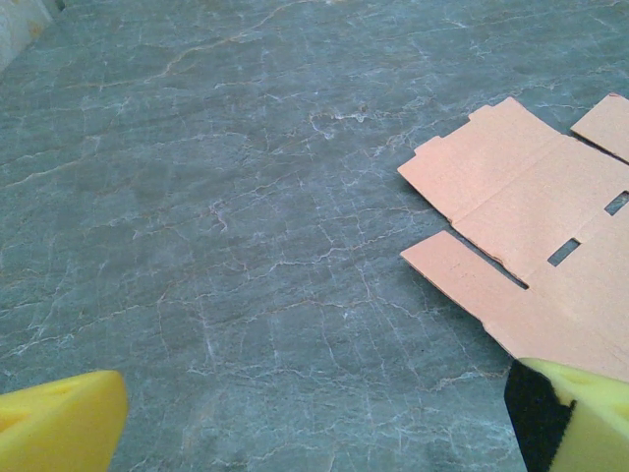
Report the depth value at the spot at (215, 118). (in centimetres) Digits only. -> 25.9
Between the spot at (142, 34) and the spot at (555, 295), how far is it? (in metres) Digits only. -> 0.367
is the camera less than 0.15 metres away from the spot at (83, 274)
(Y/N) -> N.
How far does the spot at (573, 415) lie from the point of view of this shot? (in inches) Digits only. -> 2.8
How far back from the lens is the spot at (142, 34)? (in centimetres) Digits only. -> 33.7
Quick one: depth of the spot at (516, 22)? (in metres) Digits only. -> 0.298
